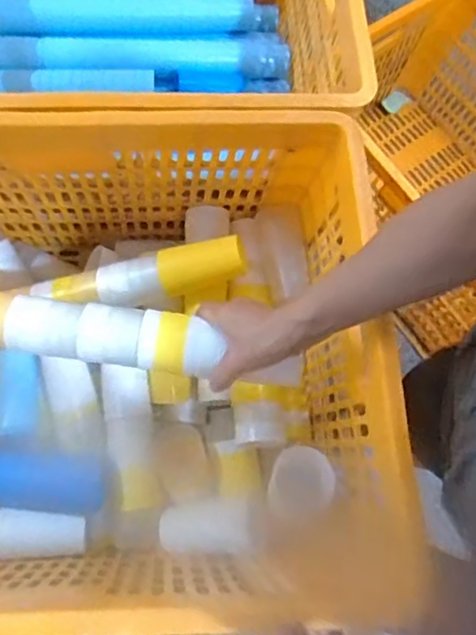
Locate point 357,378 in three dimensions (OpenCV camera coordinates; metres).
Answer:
(0.121, 0.056, 0.645)

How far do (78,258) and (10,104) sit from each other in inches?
14.79

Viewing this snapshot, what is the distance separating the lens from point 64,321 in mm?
651

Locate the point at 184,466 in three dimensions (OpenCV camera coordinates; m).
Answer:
(-0.067, 0.173, 0.771)

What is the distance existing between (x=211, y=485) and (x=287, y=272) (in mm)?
277

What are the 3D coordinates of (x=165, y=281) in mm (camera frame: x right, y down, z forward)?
(-90, -49, 744)

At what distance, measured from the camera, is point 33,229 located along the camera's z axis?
2.812 ft

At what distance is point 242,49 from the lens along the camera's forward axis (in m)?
0.900

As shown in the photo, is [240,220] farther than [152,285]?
Yes

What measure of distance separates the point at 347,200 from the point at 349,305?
17.3 cm

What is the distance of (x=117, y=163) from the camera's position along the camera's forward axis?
67.4 cm

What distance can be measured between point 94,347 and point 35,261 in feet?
0.928

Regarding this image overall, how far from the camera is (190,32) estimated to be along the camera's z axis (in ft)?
2.971

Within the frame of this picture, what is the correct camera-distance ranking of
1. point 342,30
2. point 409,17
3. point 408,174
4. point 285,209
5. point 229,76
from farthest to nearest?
point 408,174 > point 409,17 > point 229,76 > point 285,209 > point 342,30

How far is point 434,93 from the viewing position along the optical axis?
1.445 meters

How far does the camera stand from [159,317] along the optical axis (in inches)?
25.03

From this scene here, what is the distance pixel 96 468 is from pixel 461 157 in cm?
116.4

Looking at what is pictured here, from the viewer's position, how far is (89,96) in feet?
1.920

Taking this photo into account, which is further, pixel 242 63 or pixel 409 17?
pixel 409 17

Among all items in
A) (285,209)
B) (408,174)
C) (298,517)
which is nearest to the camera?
(298,517)

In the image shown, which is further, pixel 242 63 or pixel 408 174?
pixel 408 174

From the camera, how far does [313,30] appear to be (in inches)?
32.37

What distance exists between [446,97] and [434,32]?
9.02 inches
